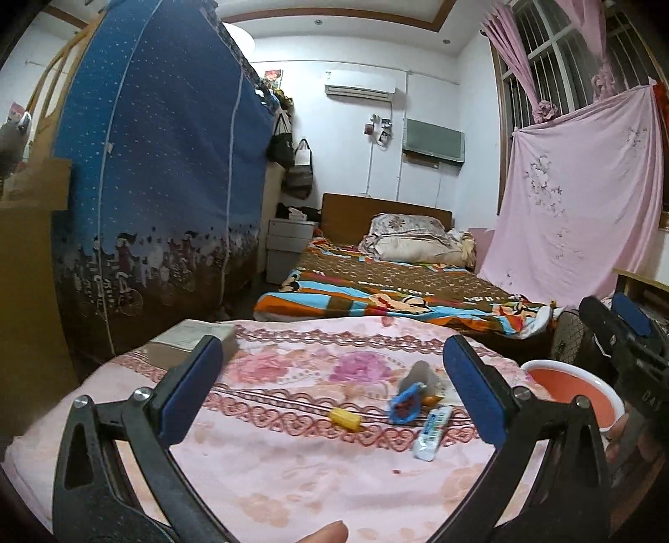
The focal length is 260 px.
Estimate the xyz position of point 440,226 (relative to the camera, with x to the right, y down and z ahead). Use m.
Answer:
(1.029, -0.373, 2.238)

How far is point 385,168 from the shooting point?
8.580 feet

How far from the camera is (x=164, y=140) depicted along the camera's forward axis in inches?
26.19

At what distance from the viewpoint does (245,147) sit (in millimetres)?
1377

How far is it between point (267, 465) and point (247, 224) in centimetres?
160.0

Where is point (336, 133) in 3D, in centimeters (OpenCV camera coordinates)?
(6.9, -145.7, 256.4)

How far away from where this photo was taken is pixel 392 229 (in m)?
2.263

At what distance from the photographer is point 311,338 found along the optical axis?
37.8 cm

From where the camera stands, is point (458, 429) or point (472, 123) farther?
point (472, 123)

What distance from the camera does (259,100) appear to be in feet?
4.682

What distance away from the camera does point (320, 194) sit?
8.848 feet

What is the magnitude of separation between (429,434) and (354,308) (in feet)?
1.852

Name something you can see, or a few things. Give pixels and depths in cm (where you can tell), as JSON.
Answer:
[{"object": "cardboard box", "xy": [196, 338]}, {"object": "striped bed", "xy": [397, 292], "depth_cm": 116.5}, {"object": "white tube", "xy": [432, 432], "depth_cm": 19.4}, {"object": "grey scrap", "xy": [418, 371], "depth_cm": 23.9}, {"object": "blue wrapper", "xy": [403, 404], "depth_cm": 21.4}, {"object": "pink floral cloth", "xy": [272, 459], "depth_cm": 16.2}]

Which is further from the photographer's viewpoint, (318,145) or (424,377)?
(318,145)

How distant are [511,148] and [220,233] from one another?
7.335 ft

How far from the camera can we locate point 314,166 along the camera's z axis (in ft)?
8.680

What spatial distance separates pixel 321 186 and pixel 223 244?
1678mm

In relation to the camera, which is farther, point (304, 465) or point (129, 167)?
point (129, 167)
